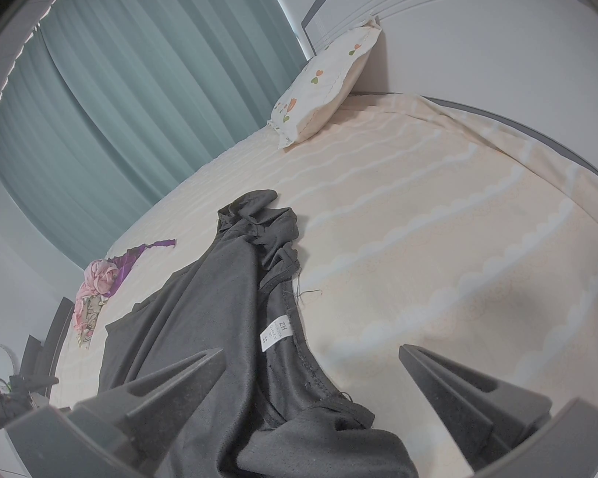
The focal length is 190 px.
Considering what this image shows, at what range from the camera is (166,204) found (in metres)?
0.881

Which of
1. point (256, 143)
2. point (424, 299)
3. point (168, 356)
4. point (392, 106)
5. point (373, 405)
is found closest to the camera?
point (373, 405)

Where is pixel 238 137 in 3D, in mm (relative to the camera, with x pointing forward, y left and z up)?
(1326, 453, 767)

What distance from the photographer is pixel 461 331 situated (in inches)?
3.79

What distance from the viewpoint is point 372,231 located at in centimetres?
19.2

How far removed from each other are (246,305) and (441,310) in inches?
6.70

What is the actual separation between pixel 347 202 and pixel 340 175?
7.9 centimetres

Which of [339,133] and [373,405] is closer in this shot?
[373,405]

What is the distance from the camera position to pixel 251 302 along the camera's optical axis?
17.7cm

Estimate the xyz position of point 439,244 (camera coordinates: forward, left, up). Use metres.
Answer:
(0.148, -0.127, -0.003)

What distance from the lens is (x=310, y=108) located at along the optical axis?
452mm

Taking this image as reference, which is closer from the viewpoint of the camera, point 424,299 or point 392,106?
point 424,299

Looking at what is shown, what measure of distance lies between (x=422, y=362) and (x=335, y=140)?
446 mm

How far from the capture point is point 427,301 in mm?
123

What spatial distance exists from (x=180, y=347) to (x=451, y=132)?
0.516 meters

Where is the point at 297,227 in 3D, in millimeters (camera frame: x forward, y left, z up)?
(231, 2, 13)

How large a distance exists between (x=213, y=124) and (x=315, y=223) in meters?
1.430

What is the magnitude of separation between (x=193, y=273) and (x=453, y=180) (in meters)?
0.378

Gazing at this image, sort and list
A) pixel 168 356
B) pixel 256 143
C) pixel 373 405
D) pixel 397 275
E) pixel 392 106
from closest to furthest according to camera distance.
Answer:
1. pixel 373 405
2. pixel 397 275
3. pixel 168 356
4. pixel 392 106
5. pixel 256 143

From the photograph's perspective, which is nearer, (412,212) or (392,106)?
(412,212)

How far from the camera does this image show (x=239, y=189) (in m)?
0.449

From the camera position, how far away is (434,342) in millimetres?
101

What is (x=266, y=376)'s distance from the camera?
128 mm
